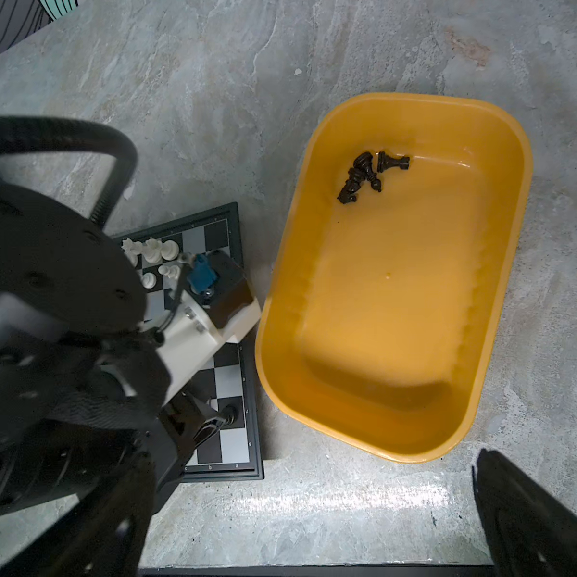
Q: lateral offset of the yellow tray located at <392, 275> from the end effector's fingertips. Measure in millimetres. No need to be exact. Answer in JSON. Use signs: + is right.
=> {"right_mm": 74}
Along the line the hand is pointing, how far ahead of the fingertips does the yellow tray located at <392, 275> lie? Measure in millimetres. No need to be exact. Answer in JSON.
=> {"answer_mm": 205}
